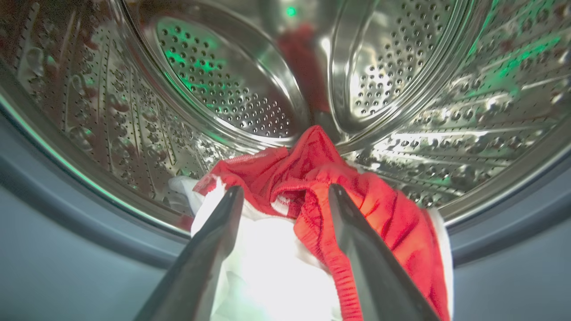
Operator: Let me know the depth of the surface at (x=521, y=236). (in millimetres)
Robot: The surface at (x=521, y=236) sits about 105mm away.
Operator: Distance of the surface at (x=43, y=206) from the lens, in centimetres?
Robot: 11.6cm or so.
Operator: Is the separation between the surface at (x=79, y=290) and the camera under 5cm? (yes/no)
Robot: no
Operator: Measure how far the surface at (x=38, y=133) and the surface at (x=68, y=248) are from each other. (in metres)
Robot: Approximately 0.077m.
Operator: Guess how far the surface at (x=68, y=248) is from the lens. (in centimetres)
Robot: Its depth is about 11.9cm.
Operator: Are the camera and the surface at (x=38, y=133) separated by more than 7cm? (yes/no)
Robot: yes
